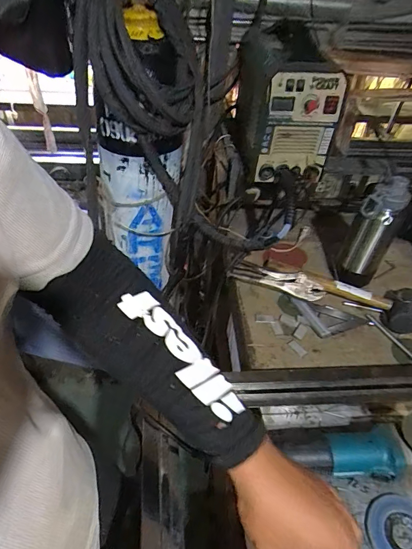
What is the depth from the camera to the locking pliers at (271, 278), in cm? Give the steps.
Edge pixels: (234, 266), (325, 294)
Physical span parallel to the image plane ≈ 22.1 cm
Span in the image = √((325 - 234)² + (294 - 266)²) = 95 px
Focal length ≈ 370 px
Depth = focal length × physical span / span in the image = 370 × 22.1 / 95 = 86.1 cm
